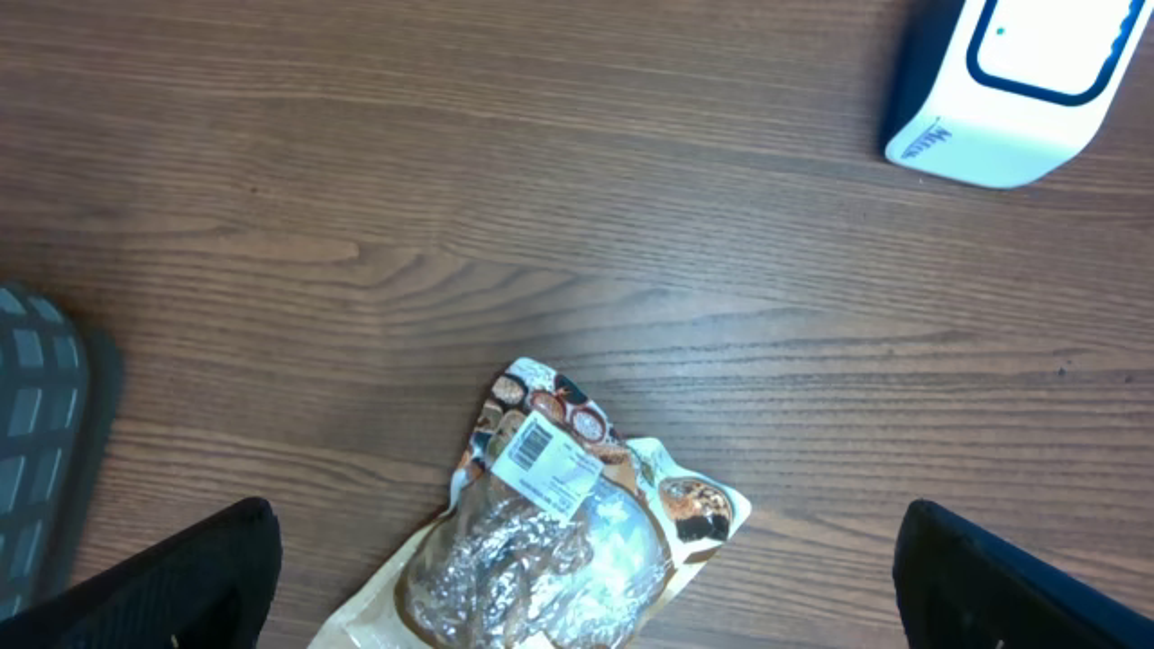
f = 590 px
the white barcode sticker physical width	49 mm.
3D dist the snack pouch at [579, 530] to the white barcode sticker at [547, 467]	36 mm.
